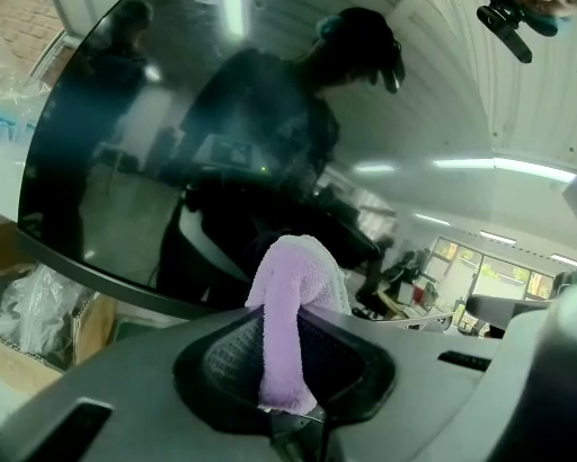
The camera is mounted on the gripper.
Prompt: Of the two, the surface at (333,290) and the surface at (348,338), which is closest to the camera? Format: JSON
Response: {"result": "surface at (348,338)"}

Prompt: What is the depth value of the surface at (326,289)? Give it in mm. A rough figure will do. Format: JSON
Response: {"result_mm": 106}

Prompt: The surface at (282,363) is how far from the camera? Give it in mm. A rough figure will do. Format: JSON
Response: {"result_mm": 85}

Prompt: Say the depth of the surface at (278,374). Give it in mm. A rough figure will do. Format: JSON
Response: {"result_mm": 84}

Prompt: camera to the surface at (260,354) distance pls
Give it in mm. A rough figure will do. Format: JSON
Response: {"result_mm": 92}

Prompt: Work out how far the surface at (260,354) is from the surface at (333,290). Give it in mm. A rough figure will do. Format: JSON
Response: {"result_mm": 61}

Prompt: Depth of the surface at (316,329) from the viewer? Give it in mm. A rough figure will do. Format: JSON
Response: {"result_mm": 80}

